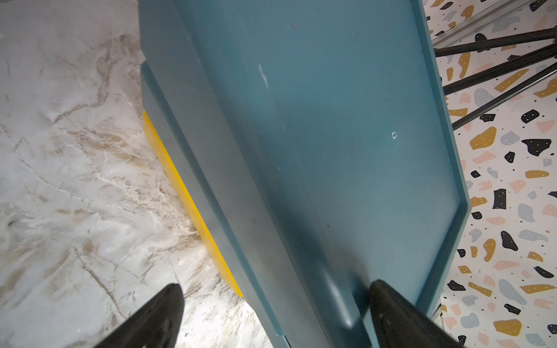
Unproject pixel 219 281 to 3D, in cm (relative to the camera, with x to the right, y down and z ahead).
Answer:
(-7.8, 13.0, 27.0)

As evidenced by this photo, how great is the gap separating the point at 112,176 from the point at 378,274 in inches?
10.45

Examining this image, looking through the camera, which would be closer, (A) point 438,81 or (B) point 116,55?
(A) point 438,81

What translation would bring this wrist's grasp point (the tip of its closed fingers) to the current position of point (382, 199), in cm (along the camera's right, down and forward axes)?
(5.9, -4.1, 1.2)

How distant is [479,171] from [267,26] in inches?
30.71

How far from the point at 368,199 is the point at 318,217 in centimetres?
4.1

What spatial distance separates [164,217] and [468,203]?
0.32m

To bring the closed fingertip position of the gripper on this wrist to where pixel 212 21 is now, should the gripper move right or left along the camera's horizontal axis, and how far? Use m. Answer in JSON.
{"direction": "left", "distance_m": 0.019}

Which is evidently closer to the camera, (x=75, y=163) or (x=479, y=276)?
(x=75, y=163)

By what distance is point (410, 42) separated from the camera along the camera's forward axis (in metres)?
0.14

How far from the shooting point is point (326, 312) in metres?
0.07

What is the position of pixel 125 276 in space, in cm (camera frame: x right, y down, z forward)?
(-16.7, 10.0, 21.6)

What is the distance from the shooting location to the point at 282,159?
0.07m

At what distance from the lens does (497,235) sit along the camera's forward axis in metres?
0.55

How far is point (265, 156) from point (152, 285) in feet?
0.81

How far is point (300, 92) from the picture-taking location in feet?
0.25

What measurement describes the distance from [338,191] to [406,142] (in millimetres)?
77

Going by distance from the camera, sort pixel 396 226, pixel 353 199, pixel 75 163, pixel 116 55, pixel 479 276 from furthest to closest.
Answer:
1. pixel 479 276
2. pixel 116 55
3. pixel 75 163
4. pixel 396 226
5. pixel 353 199

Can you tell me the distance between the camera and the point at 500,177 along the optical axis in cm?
53.7

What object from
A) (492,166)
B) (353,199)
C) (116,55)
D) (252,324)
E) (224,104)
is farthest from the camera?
(492,166)

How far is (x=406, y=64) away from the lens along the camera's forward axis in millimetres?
133

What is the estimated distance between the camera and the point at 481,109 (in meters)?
0.37

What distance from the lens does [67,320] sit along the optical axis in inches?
7.47

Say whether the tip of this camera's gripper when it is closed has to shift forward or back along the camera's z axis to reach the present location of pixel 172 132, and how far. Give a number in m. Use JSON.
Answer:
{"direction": "forward", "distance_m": 0.024}

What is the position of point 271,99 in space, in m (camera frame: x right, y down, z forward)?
(-0.001, -0.026, 0.065)

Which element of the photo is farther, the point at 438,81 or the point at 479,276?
the point at 479,276

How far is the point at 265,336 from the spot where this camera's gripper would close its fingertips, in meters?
0.27
